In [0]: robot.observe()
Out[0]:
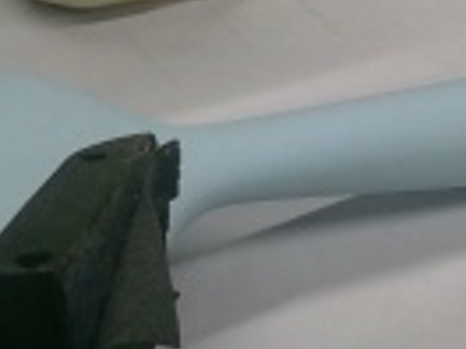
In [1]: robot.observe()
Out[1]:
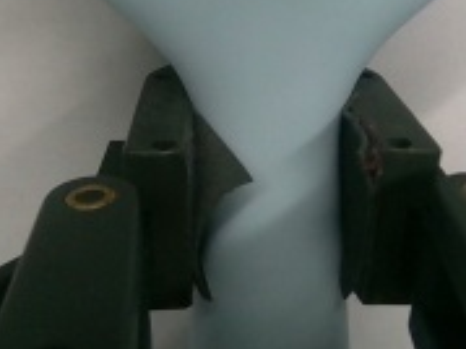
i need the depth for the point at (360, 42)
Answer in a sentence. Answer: Seen from the camera, the point at (360, 42) lies at a depth of 8.1 cm.
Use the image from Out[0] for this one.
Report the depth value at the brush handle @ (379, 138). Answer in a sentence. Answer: Measured from the camera, the brush handle @ (379, 138) is 17.2 cm away.
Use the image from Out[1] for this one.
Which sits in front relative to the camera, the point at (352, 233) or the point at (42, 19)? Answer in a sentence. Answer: Weighing the point at (352, 233) against the point at (42, 19) for camera distance, the nearer is the point at (352, 233).
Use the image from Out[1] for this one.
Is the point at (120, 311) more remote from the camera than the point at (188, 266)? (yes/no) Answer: no
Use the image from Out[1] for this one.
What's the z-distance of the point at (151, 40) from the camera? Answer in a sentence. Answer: The estimated depth of the point at (151, 40) from the camera is 8.6 cm.
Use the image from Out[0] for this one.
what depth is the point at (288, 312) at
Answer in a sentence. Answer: The point at (288, 312) sits 16.9 cm from the camera.
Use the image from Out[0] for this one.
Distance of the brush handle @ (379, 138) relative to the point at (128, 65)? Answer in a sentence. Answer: distance from the point at (128, 65) to the brush handle @ (379, 138) is roughly 8.9 cm
